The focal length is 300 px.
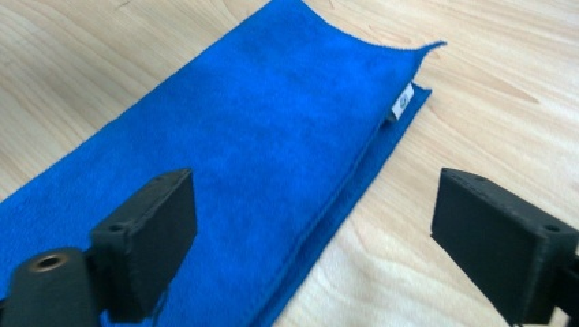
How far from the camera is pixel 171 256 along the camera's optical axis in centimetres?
8.1

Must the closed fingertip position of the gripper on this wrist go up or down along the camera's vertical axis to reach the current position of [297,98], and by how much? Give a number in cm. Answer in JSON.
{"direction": "up", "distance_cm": 5.0}

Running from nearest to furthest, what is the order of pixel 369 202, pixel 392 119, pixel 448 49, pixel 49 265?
pixel 49 265 < pixel 369 202 < pixel 392 119 < pixel 448 49

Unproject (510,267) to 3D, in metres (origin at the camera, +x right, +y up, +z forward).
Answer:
(0.051, -0.024, 0.068)

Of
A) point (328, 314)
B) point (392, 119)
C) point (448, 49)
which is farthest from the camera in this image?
point (448, 49)

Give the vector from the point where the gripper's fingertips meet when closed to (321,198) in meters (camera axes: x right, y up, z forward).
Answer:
(0.009, -0.013, 0.052)

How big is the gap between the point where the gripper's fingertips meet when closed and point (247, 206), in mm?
61

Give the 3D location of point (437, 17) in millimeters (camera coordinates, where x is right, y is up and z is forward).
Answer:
(126, 124, 250)

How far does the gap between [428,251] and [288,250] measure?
7.1 cm

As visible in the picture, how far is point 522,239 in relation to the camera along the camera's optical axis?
0.064 metres

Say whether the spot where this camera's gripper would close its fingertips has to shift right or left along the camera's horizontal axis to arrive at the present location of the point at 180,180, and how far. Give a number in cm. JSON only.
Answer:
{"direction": "left", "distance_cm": 4.1}

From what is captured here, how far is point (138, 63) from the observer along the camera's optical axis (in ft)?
0.738

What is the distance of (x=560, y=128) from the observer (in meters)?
0.189

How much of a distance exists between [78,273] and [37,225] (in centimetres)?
13.0

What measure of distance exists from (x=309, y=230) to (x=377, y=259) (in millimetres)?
37

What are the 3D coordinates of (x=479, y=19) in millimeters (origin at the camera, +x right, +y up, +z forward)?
(161, 121, 247)

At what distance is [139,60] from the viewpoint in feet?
0.744

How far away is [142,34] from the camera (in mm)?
242

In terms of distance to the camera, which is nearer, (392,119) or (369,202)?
(369,202)

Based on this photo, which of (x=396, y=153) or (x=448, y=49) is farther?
(x=448, y=49)

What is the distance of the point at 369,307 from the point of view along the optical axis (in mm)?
139

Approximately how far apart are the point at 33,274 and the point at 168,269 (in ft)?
0.097

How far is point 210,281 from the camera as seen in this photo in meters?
0.142

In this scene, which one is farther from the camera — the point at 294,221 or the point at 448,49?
the point at 448,49

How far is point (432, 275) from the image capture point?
0.145m

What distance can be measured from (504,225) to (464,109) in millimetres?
155

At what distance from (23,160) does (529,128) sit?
32.0 cm
